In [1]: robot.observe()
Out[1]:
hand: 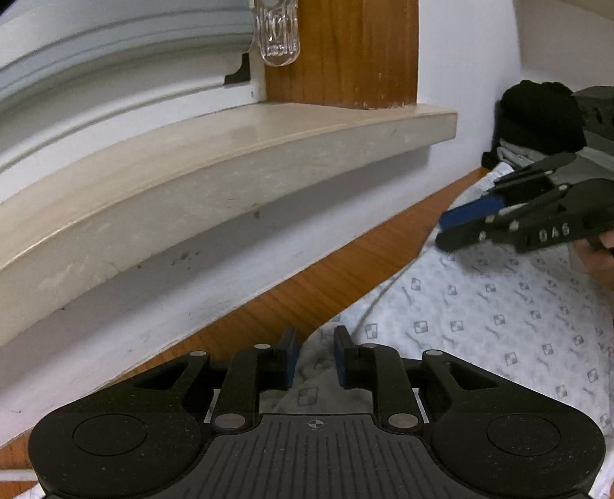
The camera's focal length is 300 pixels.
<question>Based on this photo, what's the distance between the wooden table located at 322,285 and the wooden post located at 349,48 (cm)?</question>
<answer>16.3</answer>
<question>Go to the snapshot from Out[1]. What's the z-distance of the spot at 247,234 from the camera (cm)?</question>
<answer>17.4</answer>
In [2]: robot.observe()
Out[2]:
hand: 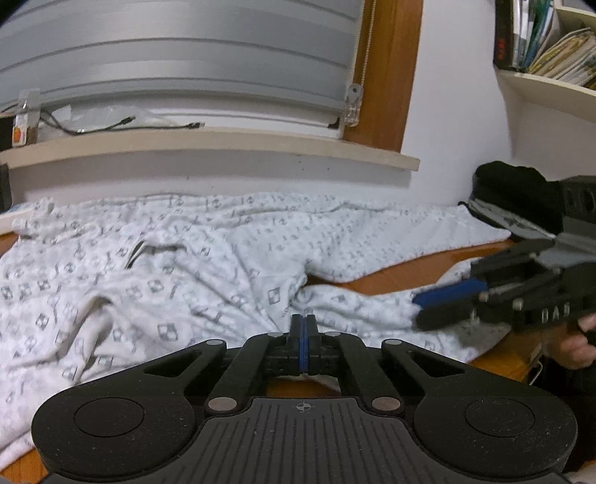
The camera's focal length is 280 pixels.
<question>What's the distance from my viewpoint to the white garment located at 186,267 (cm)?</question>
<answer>20.2</answer>
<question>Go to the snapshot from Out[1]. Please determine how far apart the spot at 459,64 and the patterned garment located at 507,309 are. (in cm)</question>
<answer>28.0</answer>
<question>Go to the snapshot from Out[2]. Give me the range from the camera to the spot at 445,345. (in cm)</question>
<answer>17.5</answer>
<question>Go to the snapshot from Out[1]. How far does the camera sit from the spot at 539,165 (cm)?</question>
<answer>18.4</answer>
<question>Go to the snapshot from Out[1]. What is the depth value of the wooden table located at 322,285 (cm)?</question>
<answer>20.4</answer>
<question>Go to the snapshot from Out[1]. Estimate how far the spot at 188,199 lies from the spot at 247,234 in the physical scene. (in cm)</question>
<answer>7.6</answer>
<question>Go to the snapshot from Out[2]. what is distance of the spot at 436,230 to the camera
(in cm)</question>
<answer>45.0</answer>
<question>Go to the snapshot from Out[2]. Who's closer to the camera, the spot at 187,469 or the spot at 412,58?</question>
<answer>spot at 187,469</answer>
